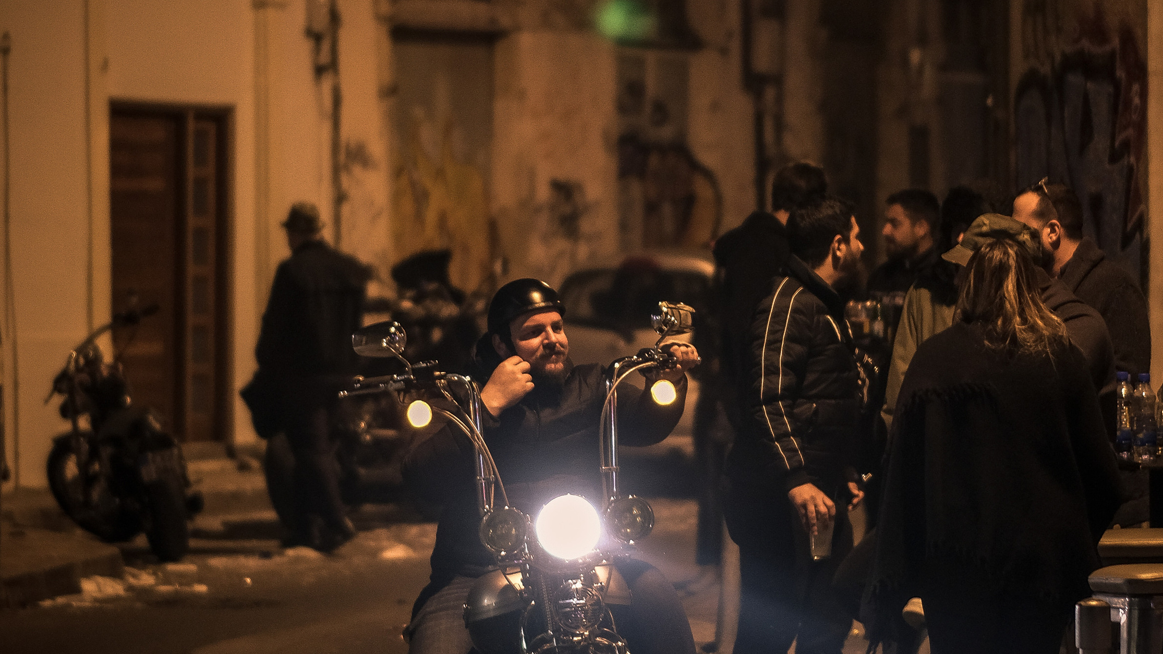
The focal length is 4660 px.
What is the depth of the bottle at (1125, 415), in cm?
1240.0
